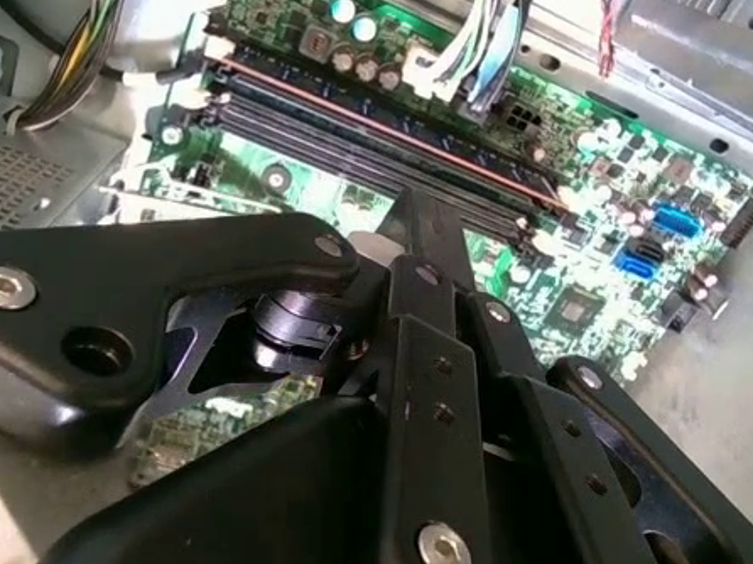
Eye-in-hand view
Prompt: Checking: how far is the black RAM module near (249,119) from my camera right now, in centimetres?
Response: 25.3

